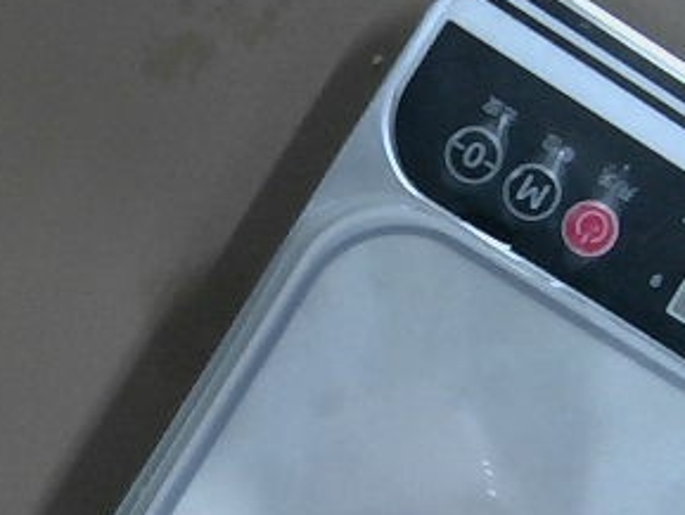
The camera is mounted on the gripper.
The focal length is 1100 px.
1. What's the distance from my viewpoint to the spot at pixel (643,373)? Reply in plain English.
Roughly 22.4 cm.
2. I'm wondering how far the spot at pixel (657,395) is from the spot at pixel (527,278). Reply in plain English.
It comes to 3.5 cm.
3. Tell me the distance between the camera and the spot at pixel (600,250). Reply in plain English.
23.4 cm.
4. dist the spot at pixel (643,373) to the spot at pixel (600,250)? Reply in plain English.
Close to 2.7 cm.
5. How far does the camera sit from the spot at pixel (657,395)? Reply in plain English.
Roughly 22.4 cm from the viewpoint.
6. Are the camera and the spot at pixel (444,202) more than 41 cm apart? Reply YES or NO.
NO
